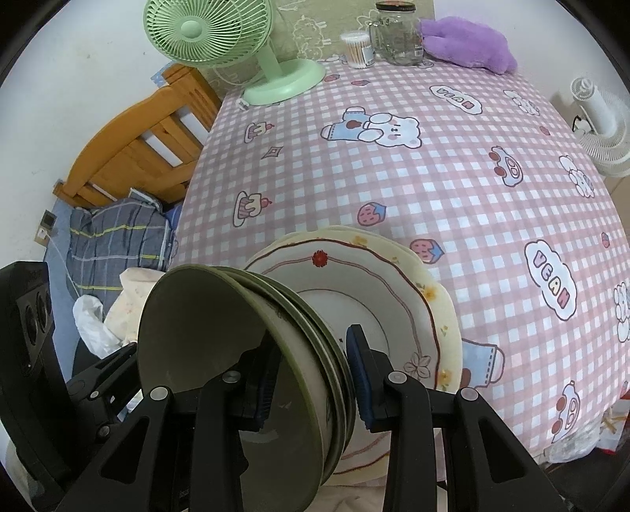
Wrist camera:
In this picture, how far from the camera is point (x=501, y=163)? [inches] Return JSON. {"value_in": 8.3}
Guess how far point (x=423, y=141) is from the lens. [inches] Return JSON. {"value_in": 9.8}
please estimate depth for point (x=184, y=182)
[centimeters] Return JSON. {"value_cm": 76.0}
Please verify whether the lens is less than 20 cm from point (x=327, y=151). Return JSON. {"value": false}
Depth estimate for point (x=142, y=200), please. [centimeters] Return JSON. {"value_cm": 73.5}
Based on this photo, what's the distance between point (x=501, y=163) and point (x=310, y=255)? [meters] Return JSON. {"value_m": 0.266}
